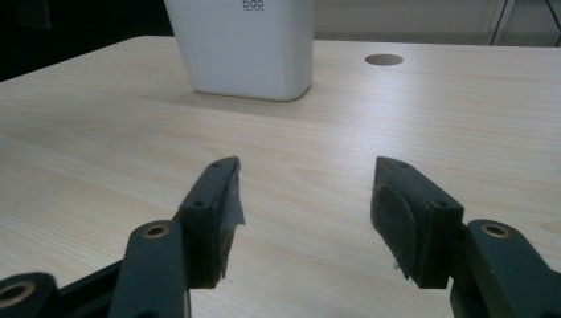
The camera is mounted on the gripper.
What's the z-distance of the point at (241, 47) from the camera?
27.4 cm
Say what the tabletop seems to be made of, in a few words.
Light wood or wood-look laminate
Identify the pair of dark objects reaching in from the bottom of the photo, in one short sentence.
They are the fingers of a gripper.
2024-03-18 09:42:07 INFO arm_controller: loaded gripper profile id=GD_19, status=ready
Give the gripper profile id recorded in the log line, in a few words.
GD_19
How far is the spot at pixel (181, 247) from where the picture was taken?
6.3 cm
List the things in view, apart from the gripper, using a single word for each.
container, table
